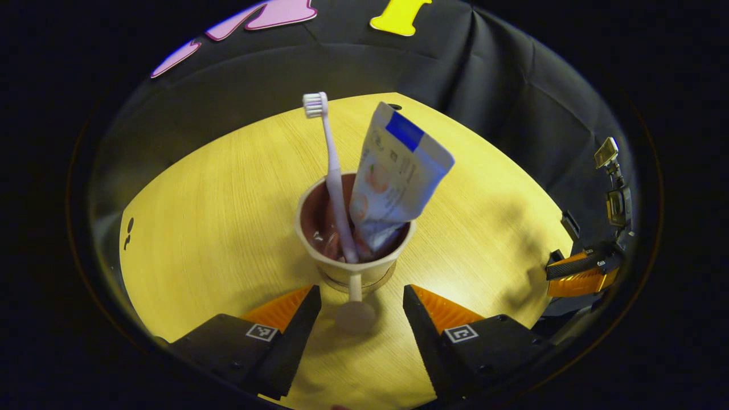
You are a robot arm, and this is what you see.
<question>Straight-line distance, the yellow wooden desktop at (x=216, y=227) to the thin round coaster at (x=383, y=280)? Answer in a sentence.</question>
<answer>The straight-line distance between the yellow wooden desktop at (x=216, y=227) and the thin round coaster at (x=383, y=280) is 0.240 meters.</answer>
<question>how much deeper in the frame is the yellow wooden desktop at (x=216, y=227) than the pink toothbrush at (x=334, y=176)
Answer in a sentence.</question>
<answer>Measured from the camera, the yellow wooden desktop at (x=216, y=227) sits behind the pink toothbrush at (x=334, y=176) by 0.074 meters.</answer>
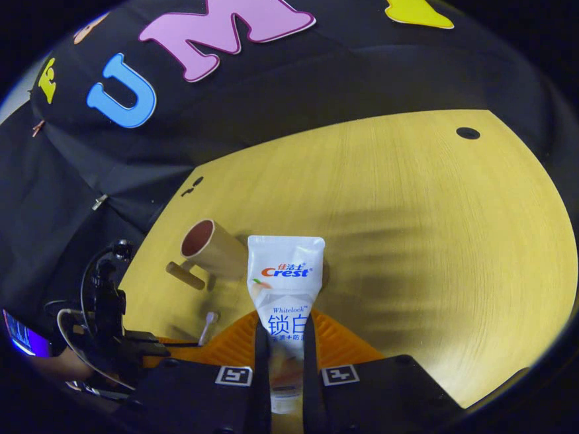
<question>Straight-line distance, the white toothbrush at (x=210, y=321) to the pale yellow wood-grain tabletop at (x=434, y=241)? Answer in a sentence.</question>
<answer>The straight-line distance between the white toothbrush at (x=210, y=321) and the pale yellow wood-grain tabletop at (x=434, y=241) is 0.356 meters.</answer>
